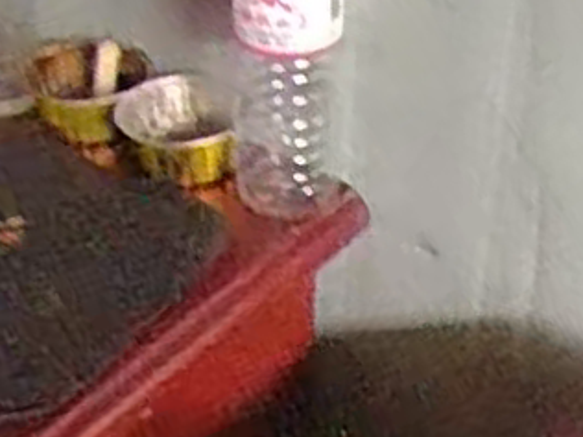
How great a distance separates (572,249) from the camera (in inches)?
27.30

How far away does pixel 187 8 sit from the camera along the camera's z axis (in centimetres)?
76.6

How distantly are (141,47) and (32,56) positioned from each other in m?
0.073

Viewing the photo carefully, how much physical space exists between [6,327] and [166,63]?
21.1cm

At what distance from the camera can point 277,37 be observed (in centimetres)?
66.1

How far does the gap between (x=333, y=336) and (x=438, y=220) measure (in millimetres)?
99

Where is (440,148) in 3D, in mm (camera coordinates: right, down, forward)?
(85, -40, 711)

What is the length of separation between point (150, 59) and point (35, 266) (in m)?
0.173

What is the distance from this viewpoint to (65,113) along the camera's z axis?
30.24 inches

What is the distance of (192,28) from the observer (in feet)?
2.548

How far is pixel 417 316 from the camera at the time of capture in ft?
2.449

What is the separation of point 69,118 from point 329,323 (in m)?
0.199

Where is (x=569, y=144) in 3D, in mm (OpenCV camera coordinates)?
(150, -40, 668)

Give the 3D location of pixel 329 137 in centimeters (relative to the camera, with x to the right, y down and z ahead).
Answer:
(2.2, -4.6, 71.9)

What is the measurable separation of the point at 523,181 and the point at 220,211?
17.6 centimetres

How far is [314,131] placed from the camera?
0.696 metres

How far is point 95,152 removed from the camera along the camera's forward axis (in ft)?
2.580

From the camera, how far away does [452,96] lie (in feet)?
2.276
